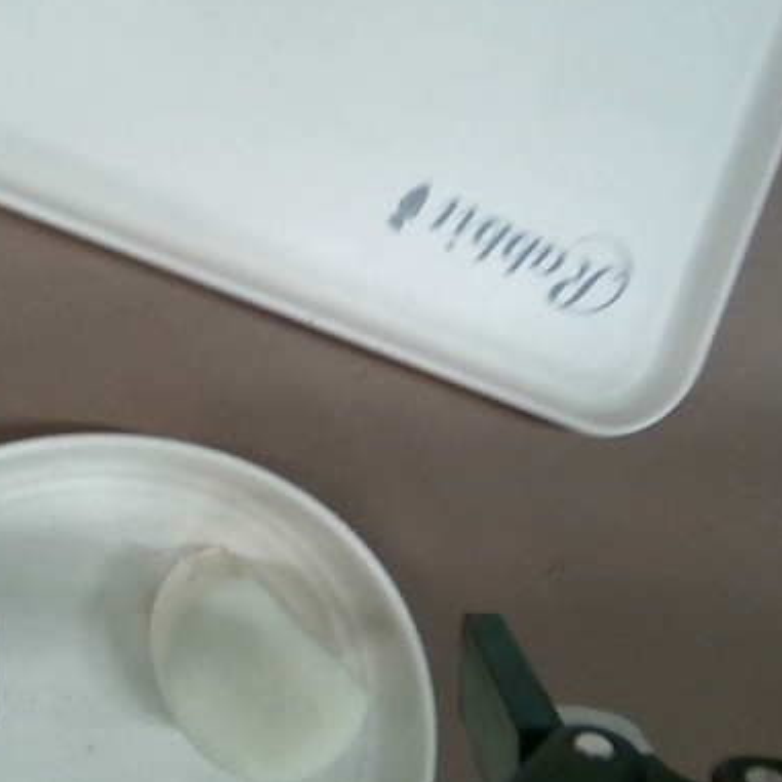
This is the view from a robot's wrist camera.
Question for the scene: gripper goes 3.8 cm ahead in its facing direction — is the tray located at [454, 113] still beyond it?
Yes.
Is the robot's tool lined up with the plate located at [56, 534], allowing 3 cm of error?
No.
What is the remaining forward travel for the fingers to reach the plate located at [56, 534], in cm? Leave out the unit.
5.1
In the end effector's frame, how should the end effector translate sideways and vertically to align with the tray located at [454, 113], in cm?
6.6 to the right, 13.1 up
